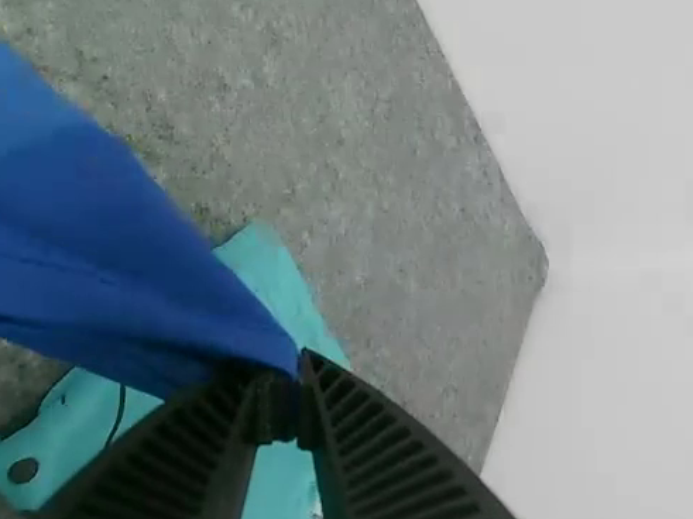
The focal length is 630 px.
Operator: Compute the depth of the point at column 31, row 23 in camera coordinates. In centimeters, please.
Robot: 26.0 cm
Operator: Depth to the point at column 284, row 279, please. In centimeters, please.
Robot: 33.2 cm
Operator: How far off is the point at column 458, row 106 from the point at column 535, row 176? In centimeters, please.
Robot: 11.5 cm
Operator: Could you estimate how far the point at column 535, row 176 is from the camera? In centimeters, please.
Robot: 59.2 cm
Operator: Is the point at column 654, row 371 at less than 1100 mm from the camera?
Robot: Yes
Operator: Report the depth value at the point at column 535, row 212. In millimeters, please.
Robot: 631 mm
